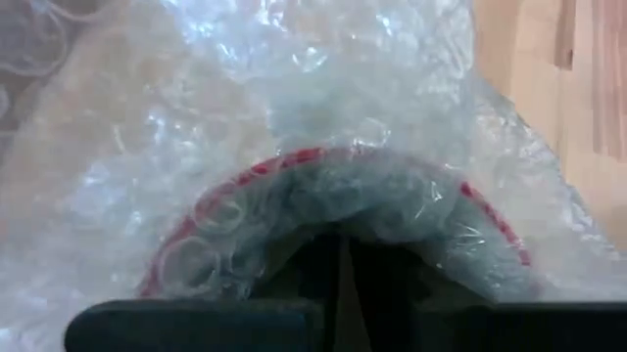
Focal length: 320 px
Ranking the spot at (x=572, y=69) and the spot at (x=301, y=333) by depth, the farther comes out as the spot at (x=572, y=69).
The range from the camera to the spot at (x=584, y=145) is 8.5 inches.
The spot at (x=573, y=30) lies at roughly 9.7 inches from the camera.
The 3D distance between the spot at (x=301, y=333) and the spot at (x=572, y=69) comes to 11.6 inches.
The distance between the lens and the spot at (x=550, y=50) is 9.4 inches.
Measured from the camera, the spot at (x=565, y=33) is 9.7 inches away.
